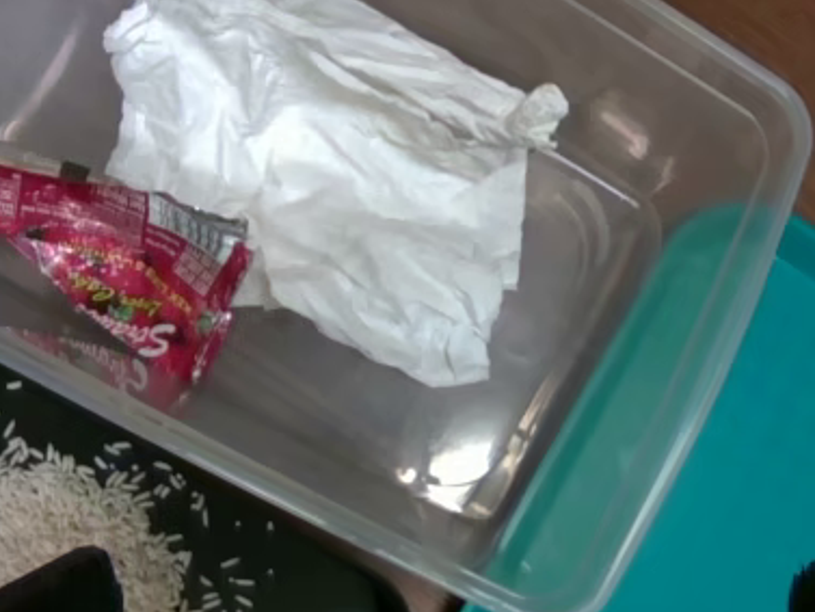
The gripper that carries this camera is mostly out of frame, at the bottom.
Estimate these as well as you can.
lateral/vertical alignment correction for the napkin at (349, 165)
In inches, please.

Left 1.7 in; up 0.5 in

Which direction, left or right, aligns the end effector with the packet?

Left

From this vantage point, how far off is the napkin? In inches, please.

10.8 in

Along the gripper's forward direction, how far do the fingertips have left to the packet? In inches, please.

6.9 in

